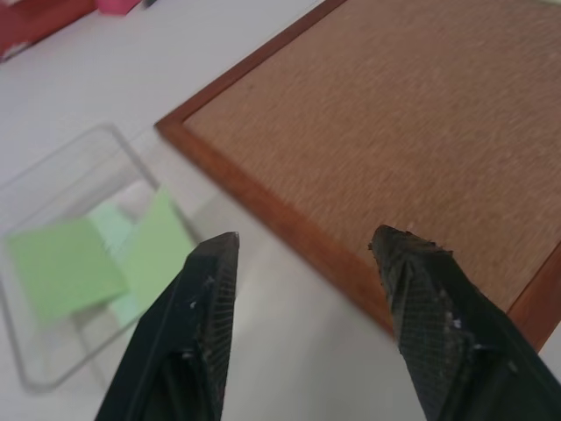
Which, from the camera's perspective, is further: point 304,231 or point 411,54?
point 411,54

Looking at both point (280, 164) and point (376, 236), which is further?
point (280, 164)

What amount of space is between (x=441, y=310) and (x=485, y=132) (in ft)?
0.675

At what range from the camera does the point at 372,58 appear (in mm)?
293

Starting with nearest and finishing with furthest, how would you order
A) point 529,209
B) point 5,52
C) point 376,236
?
point 376,236, point 529,209, point 5,52

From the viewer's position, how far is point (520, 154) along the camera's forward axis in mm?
211

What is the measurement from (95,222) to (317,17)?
0.284 m

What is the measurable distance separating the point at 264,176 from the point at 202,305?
7.32 inches

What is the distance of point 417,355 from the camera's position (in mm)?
77

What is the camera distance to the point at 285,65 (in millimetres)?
313

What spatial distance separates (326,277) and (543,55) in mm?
237

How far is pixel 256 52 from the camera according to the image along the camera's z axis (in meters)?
0.334

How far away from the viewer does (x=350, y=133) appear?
25.1cm

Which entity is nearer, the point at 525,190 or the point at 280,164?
the point at 525,190

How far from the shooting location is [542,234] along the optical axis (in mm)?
183

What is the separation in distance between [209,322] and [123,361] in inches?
0.64

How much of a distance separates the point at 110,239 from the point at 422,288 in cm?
21.4

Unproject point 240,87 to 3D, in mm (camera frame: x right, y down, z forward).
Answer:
(-37, -116, 312)

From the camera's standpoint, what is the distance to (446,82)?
10.17 inches

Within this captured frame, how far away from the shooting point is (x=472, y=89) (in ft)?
0.816

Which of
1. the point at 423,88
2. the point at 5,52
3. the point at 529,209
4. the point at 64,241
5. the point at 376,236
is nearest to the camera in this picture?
the point at 376,236

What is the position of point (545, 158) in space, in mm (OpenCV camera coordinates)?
(162, -34, 206)

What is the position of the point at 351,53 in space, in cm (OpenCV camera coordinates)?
(6.2, -14.2, 30.2)
